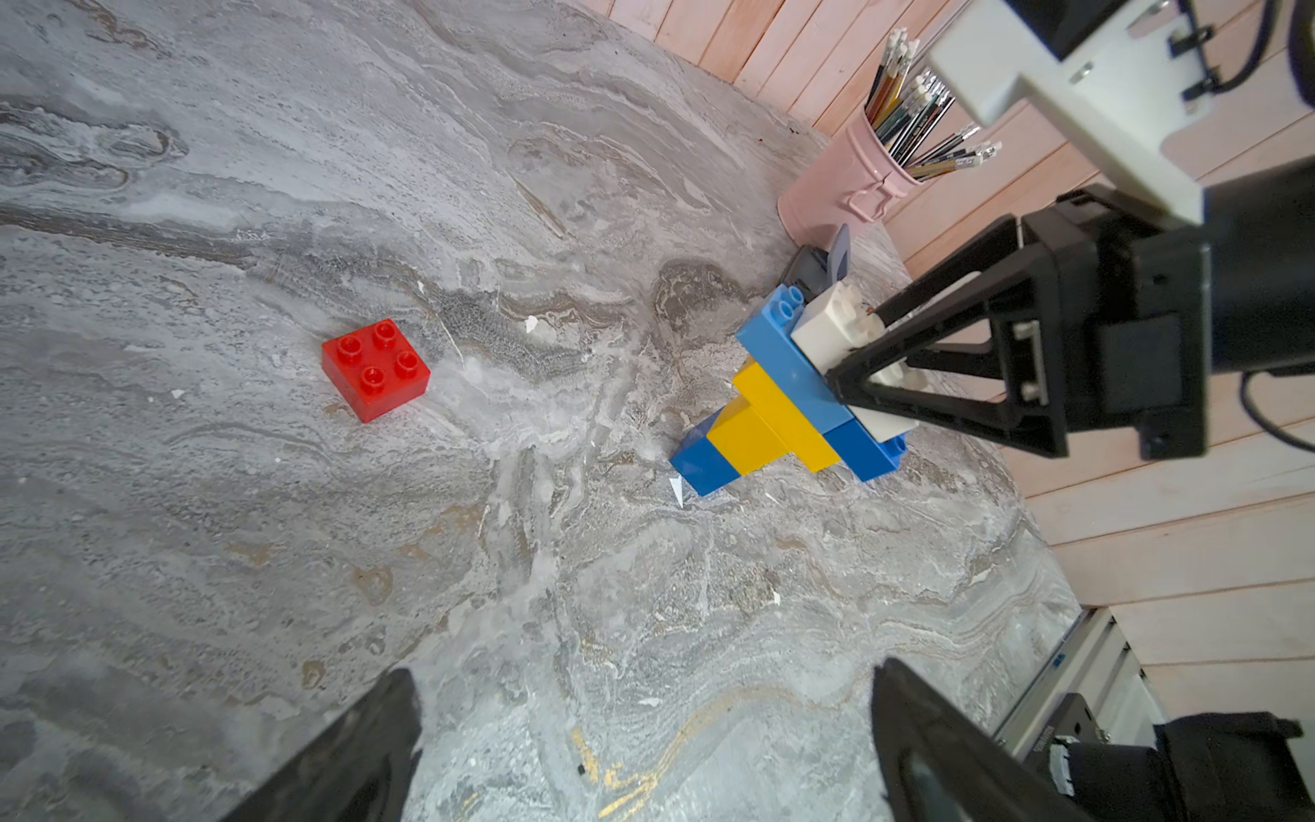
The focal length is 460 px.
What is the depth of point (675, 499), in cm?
28.5
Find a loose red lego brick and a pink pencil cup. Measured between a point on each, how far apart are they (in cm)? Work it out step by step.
Loose red lego brick: pixel (374, 367), depth: about 19.8 cm
Pink pencil cup: pixel (846, 193), depth: about 45.3 cm
Offset across the image: about 36.6 cm
Depth offset = 45.3 - 19.8 = 25.5 cm
Total distance = sqrt(offset across the image^2 + depth offset^2) = sqrt(36.6^2 + 25.5^2) = 44.6 cm
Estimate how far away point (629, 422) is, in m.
0.288
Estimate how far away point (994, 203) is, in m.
0.620
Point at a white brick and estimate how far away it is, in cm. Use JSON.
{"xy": [826, 332], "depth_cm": 19.3}
